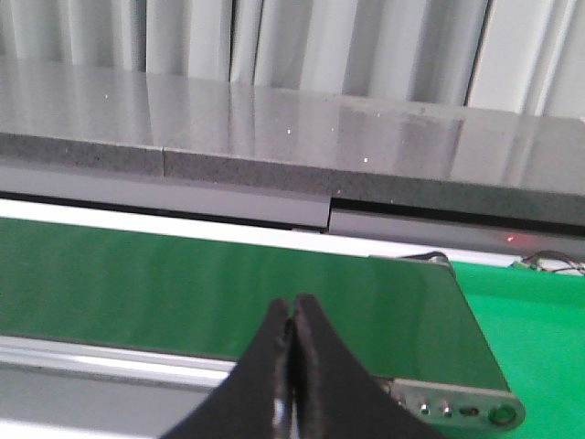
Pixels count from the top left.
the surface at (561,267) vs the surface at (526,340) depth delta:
13 cm
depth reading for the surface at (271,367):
8 cm
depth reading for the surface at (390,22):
108 cm
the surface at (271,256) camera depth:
40 cm
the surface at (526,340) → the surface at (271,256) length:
26 cm
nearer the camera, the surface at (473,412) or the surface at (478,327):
the surface at (473,412)
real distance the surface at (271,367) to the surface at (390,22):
114 cm
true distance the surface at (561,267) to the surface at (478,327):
31 cm
